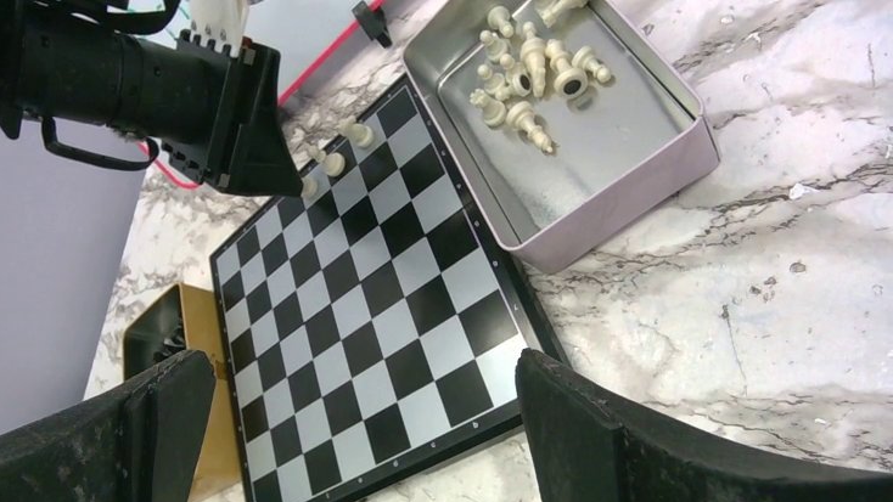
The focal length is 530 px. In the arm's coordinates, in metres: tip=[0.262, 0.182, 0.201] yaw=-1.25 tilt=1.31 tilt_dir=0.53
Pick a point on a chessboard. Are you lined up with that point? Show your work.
Chessboard: pixel (382, 312)
Where the gripper would land if it went straight down: (588, 423)
Offset right in the image ≈ -0.127 m
Offset up in the image ≈ 0.087 m
Image right, in the arm's axes = (cos(yaw), sin(yaw)) = (cos(-1.25), sin(-1.25)) = (0.315, -0.949)
Image up, in the arm's axes = (-sin(yaw), cos(yaw)) = (0.949, 0.315)
Move = offset right × image right + offset up × image up = -0.127 × (0.315, -0.949) + 0.087 × (0.949, 0.315) = (0.043, 0.148) m
Goal = tip + move = (0.262, 0.182) + (0.043, 0.148) = (0.305, 0.330) m
Distance to move = √(0.043² + 0.148²) = 0.154 m
Lined up (within 0.02 m)? 0.154 ≥ 0.02, so no
